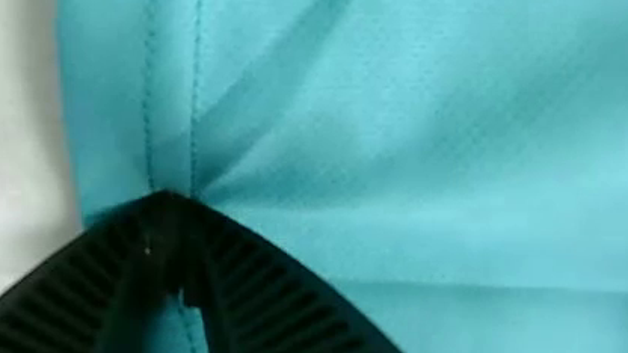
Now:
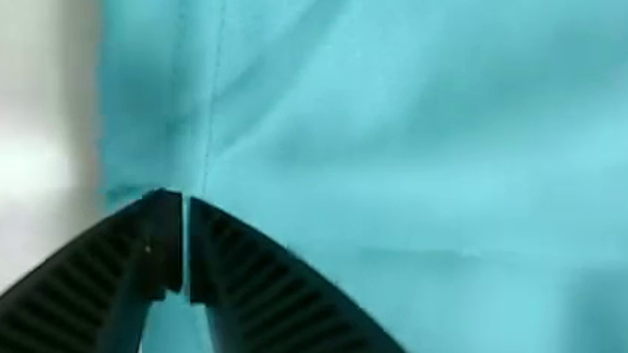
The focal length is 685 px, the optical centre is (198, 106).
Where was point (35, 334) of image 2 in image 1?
on the gripper
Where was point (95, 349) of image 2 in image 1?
on the gripper
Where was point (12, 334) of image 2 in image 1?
on the gripper
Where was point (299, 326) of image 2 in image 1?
on the gripper
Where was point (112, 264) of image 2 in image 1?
on the gripper
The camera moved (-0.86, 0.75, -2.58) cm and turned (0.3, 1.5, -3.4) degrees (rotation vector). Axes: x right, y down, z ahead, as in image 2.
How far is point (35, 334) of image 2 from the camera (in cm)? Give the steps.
Same point in image 1: it moves with the camera, so can't triangulate
Estimated depth ≈ 9.3 cm
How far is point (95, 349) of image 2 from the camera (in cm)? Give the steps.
Same point in image 1: it moves with the camera, so can't triangulate
Estimated depth ≈ 9.1 cm
